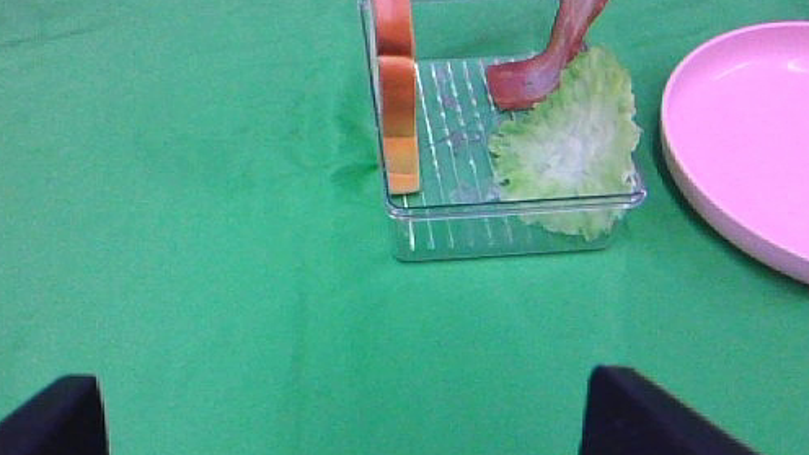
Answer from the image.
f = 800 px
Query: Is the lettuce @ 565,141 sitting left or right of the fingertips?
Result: right
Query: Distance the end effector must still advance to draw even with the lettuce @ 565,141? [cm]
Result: approx. 36.5 cm
